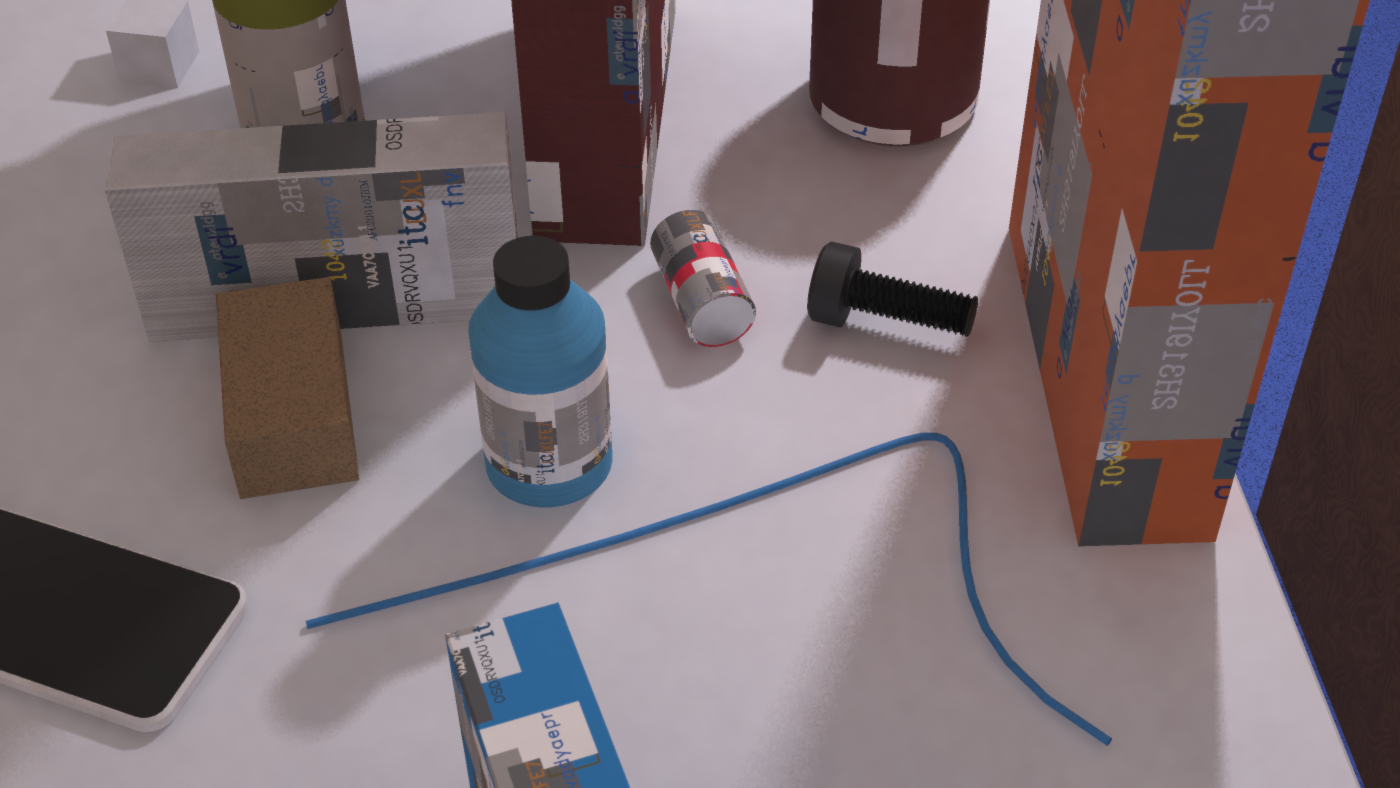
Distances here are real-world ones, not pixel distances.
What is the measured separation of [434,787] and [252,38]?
36.0 centimetres

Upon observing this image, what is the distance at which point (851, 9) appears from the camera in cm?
95.6

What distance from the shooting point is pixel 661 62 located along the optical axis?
3.315ft

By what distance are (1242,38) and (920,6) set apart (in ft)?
1.05

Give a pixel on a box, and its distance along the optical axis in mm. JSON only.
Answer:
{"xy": [315, 217], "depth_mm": 870}

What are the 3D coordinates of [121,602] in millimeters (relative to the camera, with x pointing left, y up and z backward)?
(235, -85, -799)

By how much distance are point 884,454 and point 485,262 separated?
0.662ft

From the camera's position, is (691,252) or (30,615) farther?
(691,252)

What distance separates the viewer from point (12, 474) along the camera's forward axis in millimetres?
858

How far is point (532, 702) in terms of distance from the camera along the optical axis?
1.888 ft

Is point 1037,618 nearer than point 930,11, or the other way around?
point 1037,618

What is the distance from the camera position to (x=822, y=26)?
98.2cm

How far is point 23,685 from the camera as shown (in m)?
0.77

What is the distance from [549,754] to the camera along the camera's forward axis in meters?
0.56

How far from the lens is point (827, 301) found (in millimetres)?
895

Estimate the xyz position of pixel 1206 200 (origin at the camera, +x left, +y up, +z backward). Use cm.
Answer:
(-17.8, 6.8, -69.0)

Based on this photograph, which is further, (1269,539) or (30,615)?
(1269,539)

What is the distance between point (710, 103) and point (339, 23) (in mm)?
214
